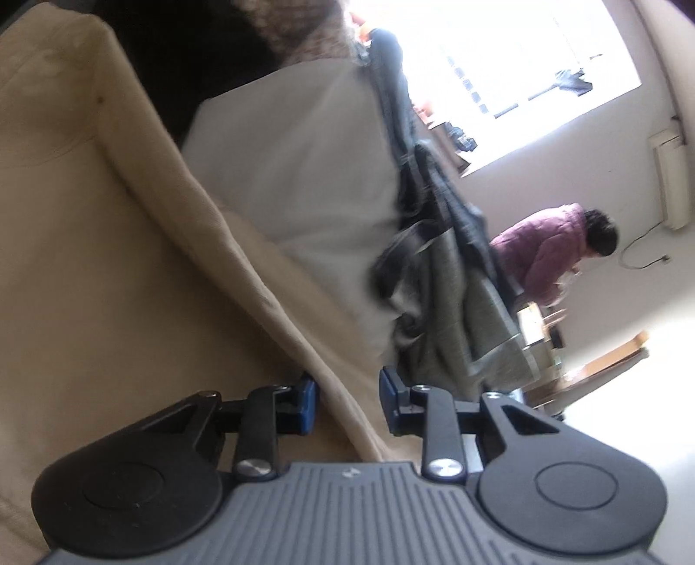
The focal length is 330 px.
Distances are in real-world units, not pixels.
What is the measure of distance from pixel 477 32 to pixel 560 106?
75.0cm

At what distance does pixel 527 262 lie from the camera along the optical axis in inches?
45.63

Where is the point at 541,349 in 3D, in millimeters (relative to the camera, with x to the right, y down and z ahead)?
(1087, 303, 1619)

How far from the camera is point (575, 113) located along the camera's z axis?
1426mm

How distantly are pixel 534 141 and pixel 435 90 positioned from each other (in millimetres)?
765

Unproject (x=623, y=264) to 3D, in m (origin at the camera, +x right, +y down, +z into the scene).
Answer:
(2.139, -0.254, 1.868)

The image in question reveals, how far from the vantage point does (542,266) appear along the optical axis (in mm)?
1130

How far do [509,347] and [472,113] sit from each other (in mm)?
2280

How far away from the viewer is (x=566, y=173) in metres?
1.68

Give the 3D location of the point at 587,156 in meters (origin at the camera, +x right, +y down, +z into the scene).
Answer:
(1.552, -0.923, 1.569)

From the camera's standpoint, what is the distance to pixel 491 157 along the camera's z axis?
1.78 meters

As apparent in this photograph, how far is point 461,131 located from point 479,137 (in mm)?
150

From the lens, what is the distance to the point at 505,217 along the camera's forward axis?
196.7cm

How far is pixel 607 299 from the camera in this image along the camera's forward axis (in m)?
1.86

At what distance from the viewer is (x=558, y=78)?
1.56 meters

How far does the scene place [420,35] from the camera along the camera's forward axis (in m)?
1.58

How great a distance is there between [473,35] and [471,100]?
0.51 meters

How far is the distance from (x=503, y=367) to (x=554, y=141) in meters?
2.01
